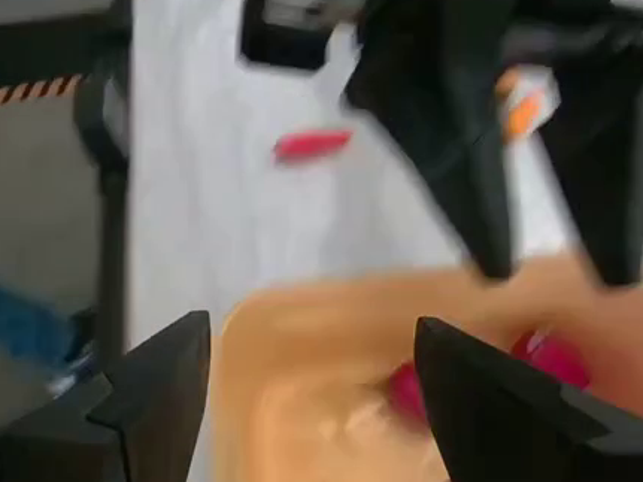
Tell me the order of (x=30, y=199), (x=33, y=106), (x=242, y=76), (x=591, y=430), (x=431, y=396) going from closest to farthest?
1. (x=591, y=430)
2. (x=431, y=396)
3. (x=242, y=76)
4. (x=30, y=199)
5. (x=33, y=106)

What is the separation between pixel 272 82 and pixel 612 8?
281mm

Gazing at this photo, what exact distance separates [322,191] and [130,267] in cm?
14.1

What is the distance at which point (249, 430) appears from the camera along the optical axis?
24.2 cm

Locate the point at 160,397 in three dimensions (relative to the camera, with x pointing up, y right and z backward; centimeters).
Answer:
(-2.3, -2.3, -6.7)

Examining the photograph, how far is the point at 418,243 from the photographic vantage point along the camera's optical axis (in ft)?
1.073

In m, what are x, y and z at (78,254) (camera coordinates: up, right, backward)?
(-0.036, -0.656, -1.246)

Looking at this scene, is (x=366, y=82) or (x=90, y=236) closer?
(x=366, y=82)

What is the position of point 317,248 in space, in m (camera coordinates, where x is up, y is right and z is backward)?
(-0.005, -0.004, -0.320)

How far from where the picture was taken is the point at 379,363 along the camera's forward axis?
10.87 inches

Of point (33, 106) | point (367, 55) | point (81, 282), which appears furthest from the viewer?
point (33, 106)

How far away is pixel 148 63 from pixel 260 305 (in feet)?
0.976

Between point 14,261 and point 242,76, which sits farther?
point 14,261

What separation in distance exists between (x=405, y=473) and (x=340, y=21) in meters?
0.211

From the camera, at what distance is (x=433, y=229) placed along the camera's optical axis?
0.334 m

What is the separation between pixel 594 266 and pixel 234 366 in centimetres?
13.9

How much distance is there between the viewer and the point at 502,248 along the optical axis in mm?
142

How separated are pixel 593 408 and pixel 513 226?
79mm

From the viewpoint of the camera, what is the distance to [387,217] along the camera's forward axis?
0.338 metres

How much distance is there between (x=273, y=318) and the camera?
0.220 metres

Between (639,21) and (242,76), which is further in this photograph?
(242,76)

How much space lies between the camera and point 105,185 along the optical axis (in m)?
0.342

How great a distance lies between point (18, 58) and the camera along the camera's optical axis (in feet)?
5.430
